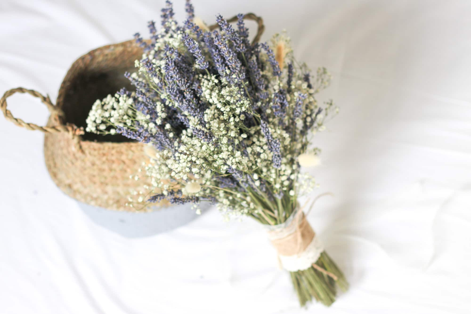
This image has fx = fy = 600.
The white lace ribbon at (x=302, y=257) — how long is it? Around 7 centimeters
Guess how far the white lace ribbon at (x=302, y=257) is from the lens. Around 87 centimeters
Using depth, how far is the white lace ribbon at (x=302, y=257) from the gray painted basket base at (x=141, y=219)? Around 27 centimeters
